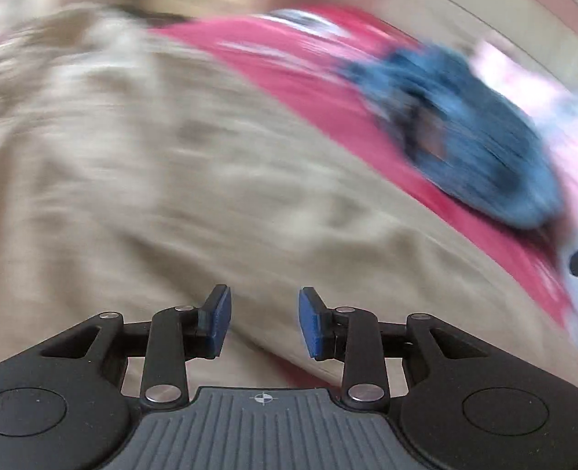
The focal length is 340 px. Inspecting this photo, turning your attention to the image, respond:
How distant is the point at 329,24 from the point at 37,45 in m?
0.70

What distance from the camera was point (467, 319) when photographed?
10.52 inches

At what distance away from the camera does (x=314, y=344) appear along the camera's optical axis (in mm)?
99

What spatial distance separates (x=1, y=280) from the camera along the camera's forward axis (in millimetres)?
143

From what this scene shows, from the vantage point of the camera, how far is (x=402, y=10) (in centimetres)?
92.3

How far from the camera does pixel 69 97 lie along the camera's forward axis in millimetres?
241

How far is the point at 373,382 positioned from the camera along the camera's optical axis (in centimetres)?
6.6

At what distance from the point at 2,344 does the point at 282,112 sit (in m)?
0.33

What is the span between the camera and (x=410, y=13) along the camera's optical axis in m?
0.92

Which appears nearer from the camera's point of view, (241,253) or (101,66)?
(241,253)

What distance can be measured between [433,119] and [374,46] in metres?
0.42

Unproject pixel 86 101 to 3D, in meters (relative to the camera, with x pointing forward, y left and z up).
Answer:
(0.246, 0.178, 0.115)

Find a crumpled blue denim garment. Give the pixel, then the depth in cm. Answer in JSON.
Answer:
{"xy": [475, 142], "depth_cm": 37.3}

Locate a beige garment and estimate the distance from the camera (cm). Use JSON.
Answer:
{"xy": [117, 169], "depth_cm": 21.1}

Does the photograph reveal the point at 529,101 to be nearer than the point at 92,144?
No

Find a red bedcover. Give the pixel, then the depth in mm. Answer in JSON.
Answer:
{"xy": [301, 64], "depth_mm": 493}

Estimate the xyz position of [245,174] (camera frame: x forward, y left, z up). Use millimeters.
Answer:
(266, 34, 47)

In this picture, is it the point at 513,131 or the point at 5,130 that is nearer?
the point at 5,130

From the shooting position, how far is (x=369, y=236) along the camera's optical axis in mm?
282

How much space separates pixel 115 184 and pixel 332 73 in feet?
1.40
